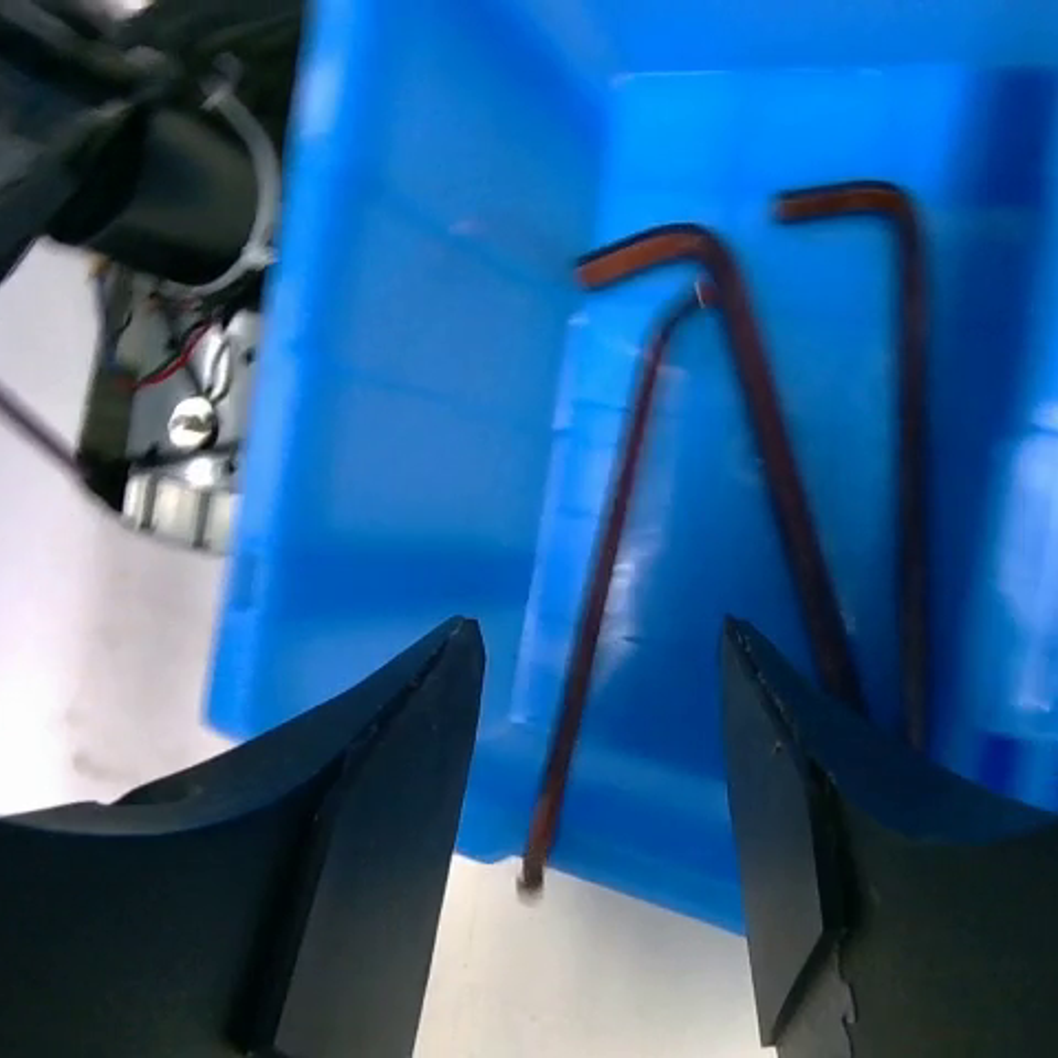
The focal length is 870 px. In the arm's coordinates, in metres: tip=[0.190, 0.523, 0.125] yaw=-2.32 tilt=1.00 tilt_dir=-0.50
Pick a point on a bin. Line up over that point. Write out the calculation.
Bin: at (397, 512)
Spot straight below the gripper: (742, 623)
Gap right in the picture ≈ -0.066 m
Gap up in the picture ≈ 0.027 m
Picture right, in the arm's axes = (cos(yaw), sin(yaw)) = (cos(-2.32), sin(-2.32)) = (-0.681, -0.732)
Picture up, in the arm's axes = (-sin(yaw), cos(yaw)) = (0.732, -0.681)
Move = gap right * picture right + gap up * picture up = -0.066 * (-0.681, -0.732) + 0.027 * (0.732, -0.681) = (0.065, 0.030) m
Goal = tip + move = (0.190, 0.523) + (0.065, 0.030) = (0.255, 0.553) m
Distance to move = sqrt(0.065^2 + 0.030^2) = 0.072 m
Lined up already (within 0.02 m)? 0.072 >= 0.02, so no
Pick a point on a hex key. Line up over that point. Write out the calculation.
Hex key: at (862, 197)
Spot straight below the gripper: (742, 623)
Gap right in the picture ≈ 0.035 m
Gap up in the picture ≈ 0.115 m
Picture right, in the arm's axes = (cos(yaw), sin(yaw)) = (cos(-2.32), sin(-2.32)) = (-0.681, -0.732)
Picture up, in the arm's axes = (-sin(yaw), cos(yaw)) = (0.732, -0.681)
Move = gap right * picture right + gap up * picture up = 0.035 * (-0.681, -0.732) + 0.115 * (0.732, -0.681) = (0.060, -0.104) m
Goal = tip + move = (0.190, 0.523) + (0.060, -0.104) = (0.250, 0.419) m
Distance to move = sqrt(0.060^2 + (-0.104)^2) = 0.120 m
Lined up already (within 0.02 m)? 0.120 >= 0.02, so no
